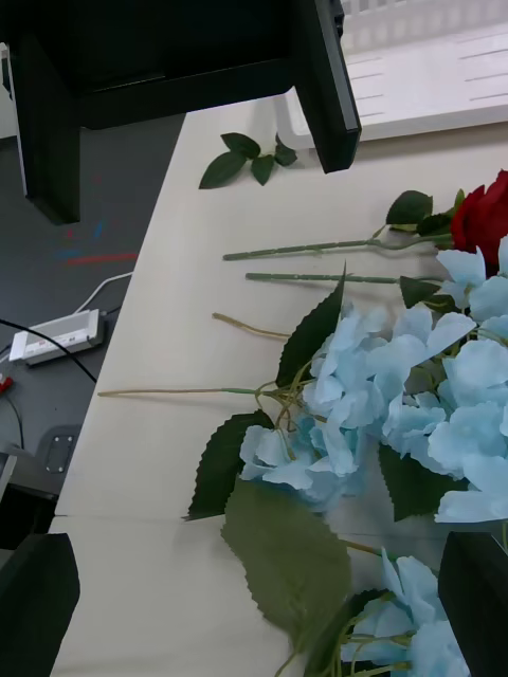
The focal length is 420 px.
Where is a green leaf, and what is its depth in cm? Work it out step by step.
Location: (217, 471)
Edges: (191, 520), (253, 412)
Apparent span = sqrt((253 - 191)^2 + (520 - 412)^2) = 125 px
True span: about 8.4 cm
Distance = focal length * true span / apparent span = 420 * 8.4 / 125 = 28.2 cm
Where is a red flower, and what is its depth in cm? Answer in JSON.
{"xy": [482, 219], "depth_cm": 33.1}
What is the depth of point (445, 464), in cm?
22.7
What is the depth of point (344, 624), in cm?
24.4
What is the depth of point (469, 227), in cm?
34.2
